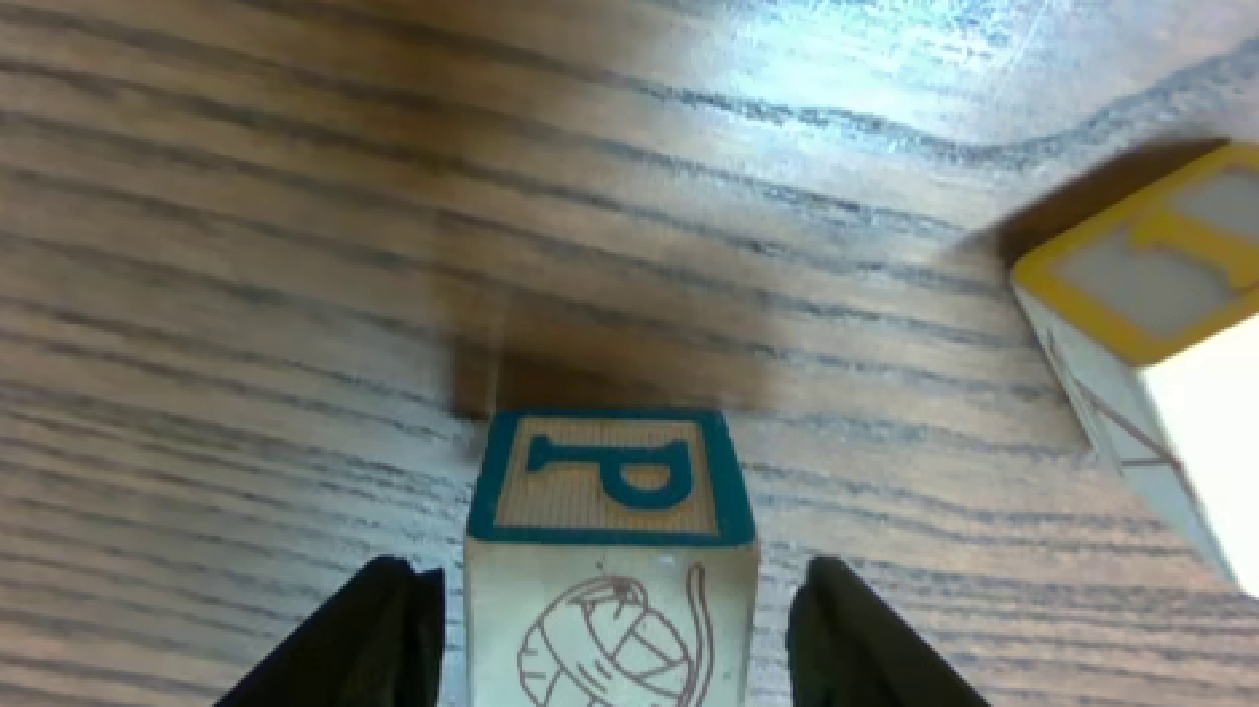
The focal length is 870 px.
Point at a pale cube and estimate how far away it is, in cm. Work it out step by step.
Location: (612, 566)
Endpoints: (464, 594), (754, 594)
Apparent size = 754 − 464 = 290 px
Physical size ≈ 2.9 cm
Depth = focal length × physical size ÷ apparent size = 870 × 2.9 ÷ 290 = 8.7 cm
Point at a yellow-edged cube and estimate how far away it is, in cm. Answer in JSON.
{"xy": [1241, 362], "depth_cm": 7.6}
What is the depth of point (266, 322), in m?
0.109
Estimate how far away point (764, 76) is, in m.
0.098
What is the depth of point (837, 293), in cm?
10.6
